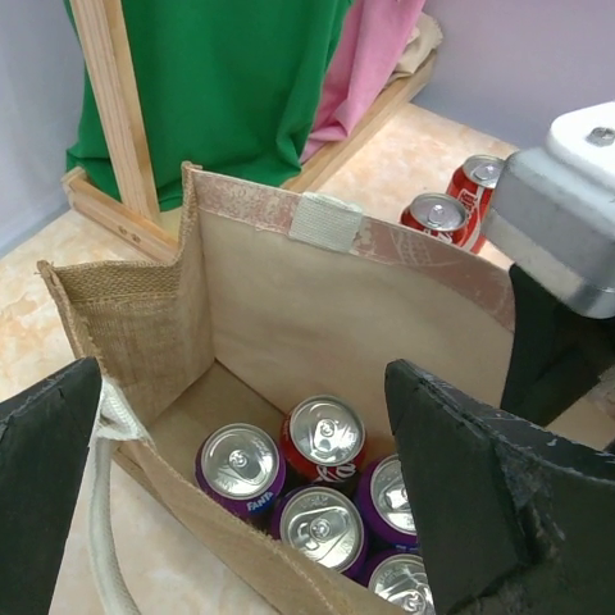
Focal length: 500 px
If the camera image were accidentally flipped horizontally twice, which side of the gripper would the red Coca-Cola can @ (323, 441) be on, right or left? right
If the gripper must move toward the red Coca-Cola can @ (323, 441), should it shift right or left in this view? right
